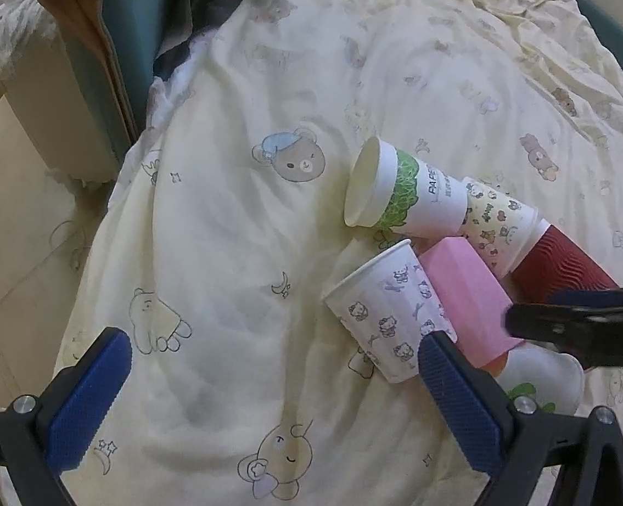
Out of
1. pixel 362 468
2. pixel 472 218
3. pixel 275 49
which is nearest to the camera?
pixel 362 468

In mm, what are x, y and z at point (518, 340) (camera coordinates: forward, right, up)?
(186, 136, -58)

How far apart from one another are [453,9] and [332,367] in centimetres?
77.6

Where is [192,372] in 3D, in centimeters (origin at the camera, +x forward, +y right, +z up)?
(17.8, -6.7, -7.0)

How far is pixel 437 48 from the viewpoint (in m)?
0.437

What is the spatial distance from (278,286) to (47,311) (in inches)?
30.51

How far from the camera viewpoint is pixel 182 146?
0.756ft

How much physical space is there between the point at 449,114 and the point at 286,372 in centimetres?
33.1

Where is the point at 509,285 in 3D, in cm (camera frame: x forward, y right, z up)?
(27.0, 18.2, -3.1)

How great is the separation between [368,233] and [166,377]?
0.178 meters

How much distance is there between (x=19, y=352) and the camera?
585 mm

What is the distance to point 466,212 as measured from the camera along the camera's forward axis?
24.9 cm

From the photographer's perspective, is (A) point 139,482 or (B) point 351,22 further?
(B) point 351,22

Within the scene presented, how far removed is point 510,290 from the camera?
268mm

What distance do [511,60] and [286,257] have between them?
632 millimetres

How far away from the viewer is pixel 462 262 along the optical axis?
22.5cm

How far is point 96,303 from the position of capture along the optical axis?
6.59 inches

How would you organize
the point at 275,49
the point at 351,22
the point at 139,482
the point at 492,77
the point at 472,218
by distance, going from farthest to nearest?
the point at 492,77 → the point at 351,22 → the point at 275,49 → the point at 472,218 → the point at 139,482

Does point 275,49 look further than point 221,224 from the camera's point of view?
Yes

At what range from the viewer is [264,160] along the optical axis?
0.791 ft

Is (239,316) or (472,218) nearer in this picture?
(239,316)

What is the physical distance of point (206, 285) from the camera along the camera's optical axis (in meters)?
0.195

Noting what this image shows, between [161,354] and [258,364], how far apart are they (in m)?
0.059
